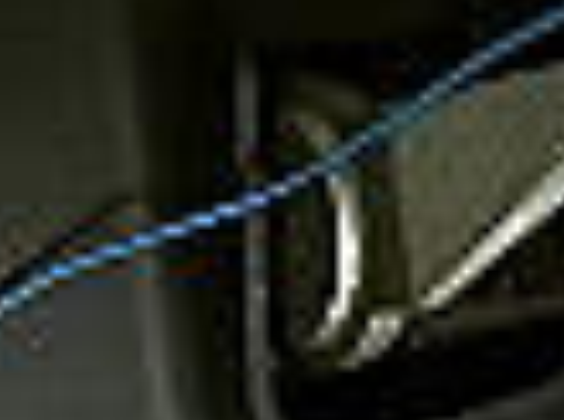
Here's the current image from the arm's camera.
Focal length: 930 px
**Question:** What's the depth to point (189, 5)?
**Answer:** 391mm

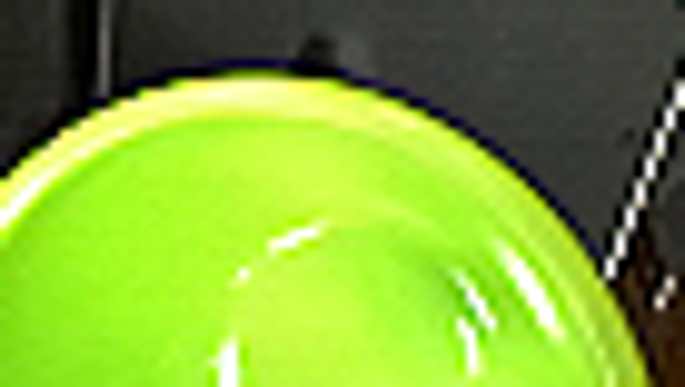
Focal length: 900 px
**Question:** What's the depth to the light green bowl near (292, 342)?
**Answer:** 182mm

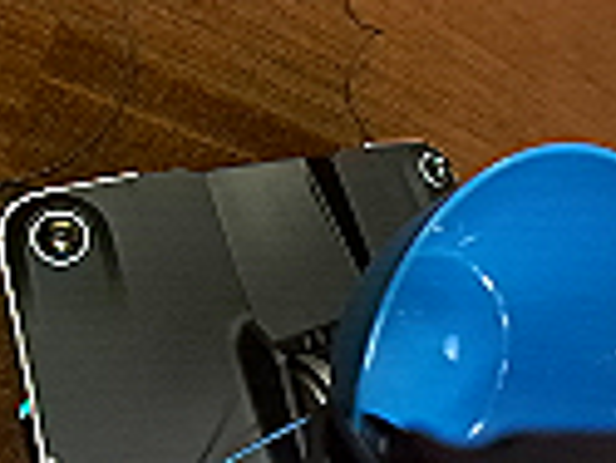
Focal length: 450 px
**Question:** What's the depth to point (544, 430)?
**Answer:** 110mm

